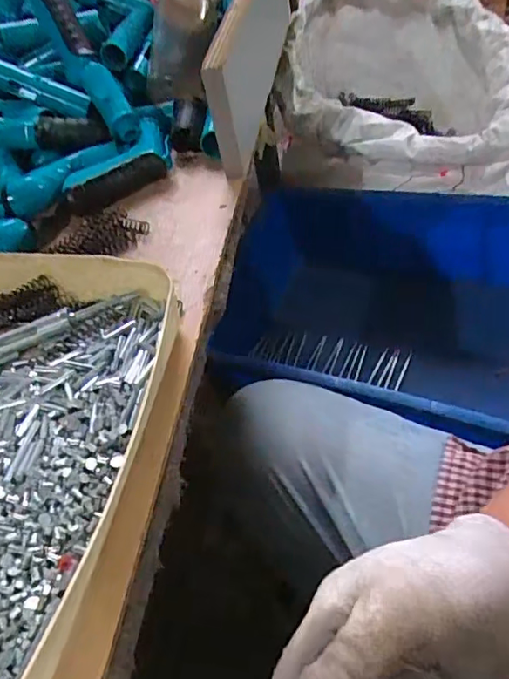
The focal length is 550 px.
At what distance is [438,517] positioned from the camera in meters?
0.416

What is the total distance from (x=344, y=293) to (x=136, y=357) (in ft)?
1.825

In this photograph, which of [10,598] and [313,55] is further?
[313,55]

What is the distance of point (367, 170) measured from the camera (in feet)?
2.302

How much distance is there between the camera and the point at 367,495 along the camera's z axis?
0.441 m

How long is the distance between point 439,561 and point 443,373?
474 millimetres

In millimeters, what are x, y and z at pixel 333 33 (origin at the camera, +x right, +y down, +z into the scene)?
(126, -490, 879)

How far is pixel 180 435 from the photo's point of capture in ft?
1.225

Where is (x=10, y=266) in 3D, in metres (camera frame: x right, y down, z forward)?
(-0.195, -0.059, 0.430)

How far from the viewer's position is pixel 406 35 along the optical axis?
2.732 ft

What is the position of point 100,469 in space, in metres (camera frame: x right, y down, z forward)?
(-0.089, 0.075, 0.311)

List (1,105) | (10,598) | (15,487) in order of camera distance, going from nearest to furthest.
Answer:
(10,598) < (15,487) < (1,105)

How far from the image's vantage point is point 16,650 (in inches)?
9.64

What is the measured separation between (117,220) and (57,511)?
29.5cm

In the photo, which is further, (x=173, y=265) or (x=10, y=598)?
(x=173, y=265)

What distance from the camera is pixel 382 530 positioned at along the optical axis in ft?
1.402

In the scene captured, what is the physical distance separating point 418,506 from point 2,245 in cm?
42.9

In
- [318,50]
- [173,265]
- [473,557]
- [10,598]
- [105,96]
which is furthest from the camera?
[318,50]

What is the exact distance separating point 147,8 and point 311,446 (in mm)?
570

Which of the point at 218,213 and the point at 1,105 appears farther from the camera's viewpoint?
the point at 1,105

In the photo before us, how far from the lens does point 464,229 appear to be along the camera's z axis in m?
0.666

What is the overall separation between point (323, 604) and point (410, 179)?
569 mm

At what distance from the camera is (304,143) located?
0.776 m
